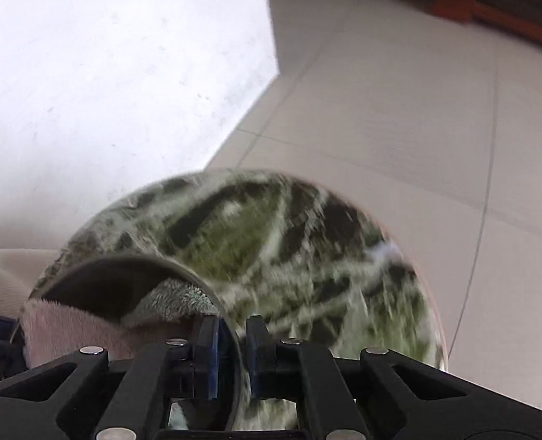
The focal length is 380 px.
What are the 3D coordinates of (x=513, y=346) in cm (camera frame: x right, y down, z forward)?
(51.3, 25.5, 66.7)

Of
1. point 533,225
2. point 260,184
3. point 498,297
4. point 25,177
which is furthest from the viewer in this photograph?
point 533,225

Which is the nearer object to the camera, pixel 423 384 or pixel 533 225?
pixel 423 384

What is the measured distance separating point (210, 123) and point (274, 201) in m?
0.722

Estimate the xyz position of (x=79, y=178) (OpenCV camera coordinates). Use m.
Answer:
(-0.335, -0.076, 0.626)

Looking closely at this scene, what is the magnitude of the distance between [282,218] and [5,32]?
458 millimetres

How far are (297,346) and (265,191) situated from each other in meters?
0.195

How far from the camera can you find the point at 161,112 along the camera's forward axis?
2.515 ft

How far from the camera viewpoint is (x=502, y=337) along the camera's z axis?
683mm

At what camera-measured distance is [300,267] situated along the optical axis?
25.3 centimetres

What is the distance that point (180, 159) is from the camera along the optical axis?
0.891 m

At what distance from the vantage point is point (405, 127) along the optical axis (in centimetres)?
101.8

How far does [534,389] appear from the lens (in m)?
0.607

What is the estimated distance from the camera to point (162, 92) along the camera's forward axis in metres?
0.746

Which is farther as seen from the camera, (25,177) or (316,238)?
(25,177)

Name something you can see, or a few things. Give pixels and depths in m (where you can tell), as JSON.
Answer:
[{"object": "cloth", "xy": [68, 325], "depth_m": 0.165}, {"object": "bowl", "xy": [120, 278]}, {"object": "marble bench", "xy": [302, 258], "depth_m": 0.257}]

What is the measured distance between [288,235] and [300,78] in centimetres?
101.7

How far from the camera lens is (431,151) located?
964mm
